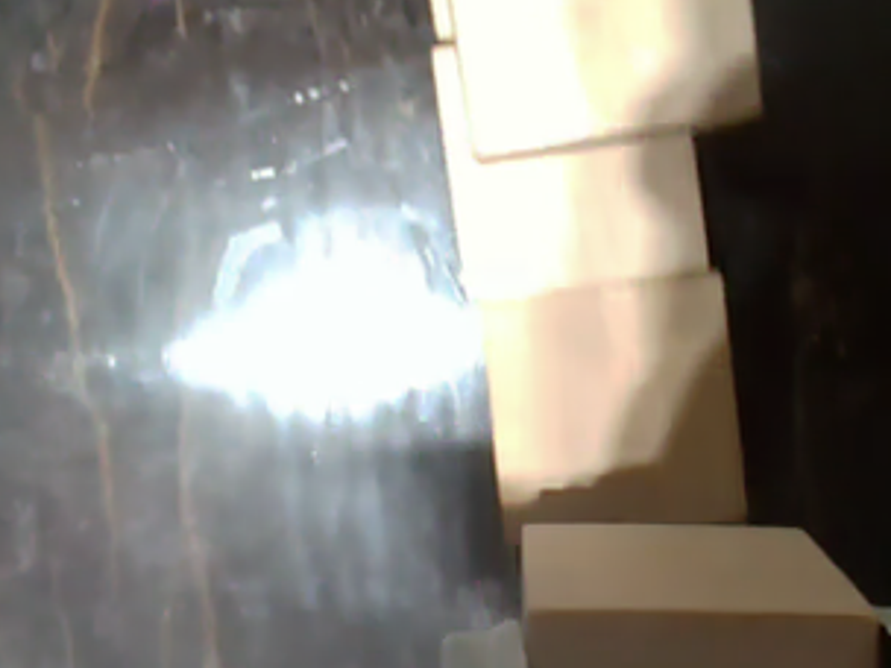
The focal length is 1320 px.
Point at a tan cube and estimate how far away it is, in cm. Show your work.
Location: (605, 355)
Edge pixels: (494, 421), (733, 395)
Span in pixels = sqrt((733 - 494)^2 + (421 - 395)^2) = 240 px
Physical span ≈ 4.8 cm
Distance from the camera = focal length * physical span / span in pixels = 1320 * 4.8 / 240 = 26.4 cm
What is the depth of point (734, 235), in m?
0.310
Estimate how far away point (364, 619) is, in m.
0.318
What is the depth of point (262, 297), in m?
0.314
